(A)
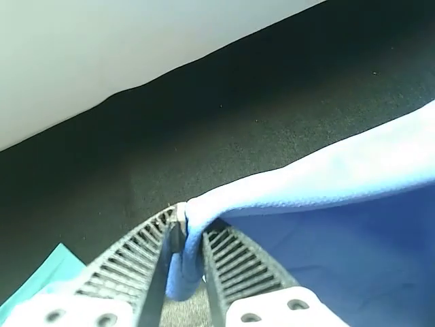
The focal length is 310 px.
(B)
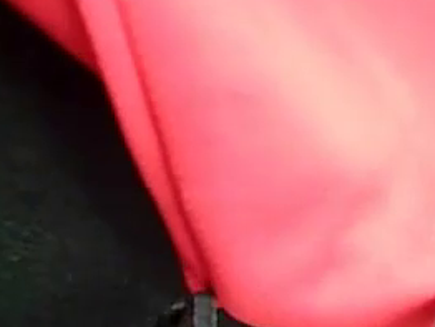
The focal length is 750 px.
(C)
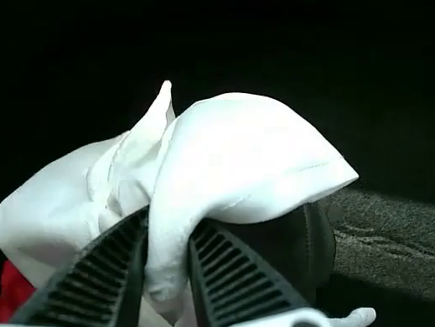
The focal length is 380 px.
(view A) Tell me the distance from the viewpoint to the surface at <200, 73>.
The depth is 15.0 inches.
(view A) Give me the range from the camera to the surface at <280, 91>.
That's 13.5 inches.
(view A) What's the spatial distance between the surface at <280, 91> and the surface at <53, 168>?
About 11.5 inches.
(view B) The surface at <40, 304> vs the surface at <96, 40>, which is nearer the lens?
The surface at <96, 40>, by the look of it.
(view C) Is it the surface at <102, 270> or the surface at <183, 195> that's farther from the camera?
My answer is the surface at <183, 195>.
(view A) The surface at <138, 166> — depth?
It's about 14.1 inches away.
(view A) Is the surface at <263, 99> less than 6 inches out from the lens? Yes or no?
No
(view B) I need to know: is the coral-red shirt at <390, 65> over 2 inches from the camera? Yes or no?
Yes
